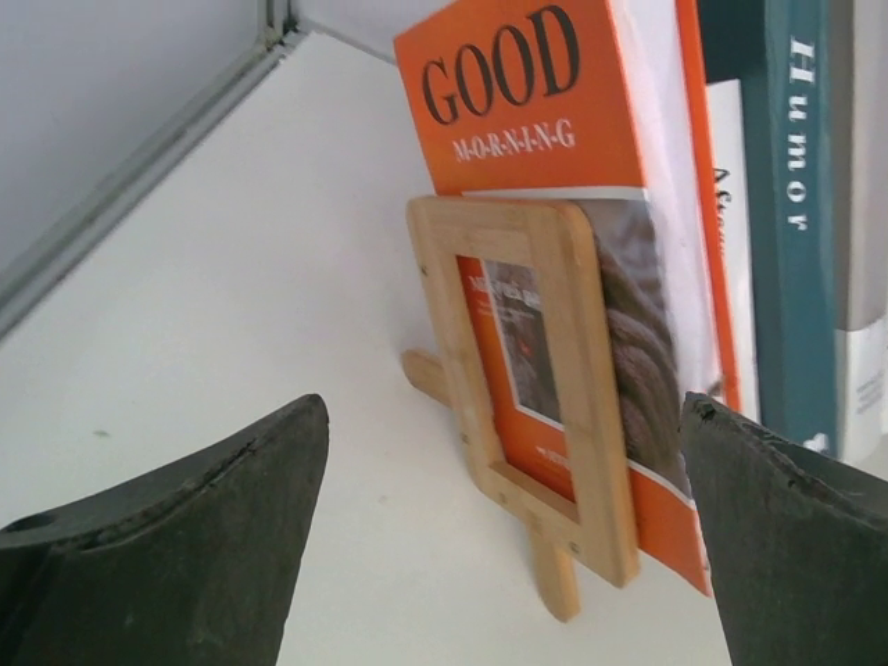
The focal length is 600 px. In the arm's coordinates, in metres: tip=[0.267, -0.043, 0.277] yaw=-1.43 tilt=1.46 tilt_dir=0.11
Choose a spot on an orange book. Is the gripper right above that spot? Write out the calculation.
Orange book: at (544, 82)
Spot straight below the gripper: (381, 595)
Error right in the picture ≈ 0.016 m
Error up in the picture ≈ 0.141 m
Picture right, in the arm's axes = (cos(yaw), sin(yaw)) = (cos(-1.43), sin(-1.43)) = (0.140, -0.990)
Picture up, in the arm's axes = (-sin(yaw), cos(yaw)) = (0.990, 0.140)
Move = error right · picture right + error up · picture up = 0.016 · (0.140, -0.990) + 0.141 · (0.990, 0.140) = (0.142, 0.004) m
Goal = tip + move = (0.267, -0.043) + (0.142, 0.004) = (0.409, -0.039) m
Length of the move = √(0.142² + 0.004²) = 0.142 m
Lined up (within 0.02 m)? 0.142 ≥ 0.02, so no
